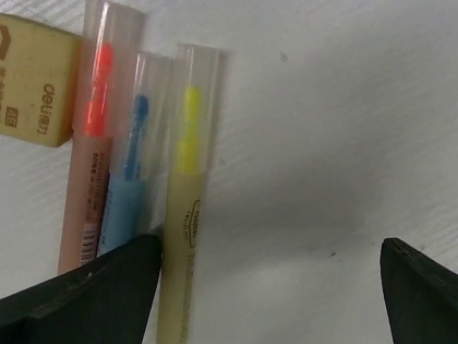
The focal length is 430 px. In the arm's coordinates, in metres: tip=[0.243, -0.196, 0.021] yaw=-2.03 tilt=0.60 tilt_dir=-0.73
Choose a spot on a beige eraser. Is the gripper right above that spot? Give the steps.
Beige eraser: at (32, 58)
Going straight down, the gripper lands at: (265, 239)
Offset right in the image ≈ -0.065 m
Offset up in the image ≈ 0.063 m
Image right, in the arm's axes = (cos(yaw), sin(yaw)) = (cos(-2.03), sin(-2.03)) = (-0.443, -0.896)
Image up, in the arm's axes = (-sin(yaw), cos(yaw)) = (0.896, -0.443)
Move = offset right × image right + offset up × image up = -0.065 × (-0.443, -0.896) + 0.063 × (0.896, -0.443) = (0.085, 0.030) m
Goal = tip + move = (0.243, -0.196) + (0.085, 0.030) = (0.328, -0.166) m
Distance to move = √(0.085² + 0.030²) = 0.090 m
Lined up (within 0.02 m)? 0.090 ≥ 0.02, so no
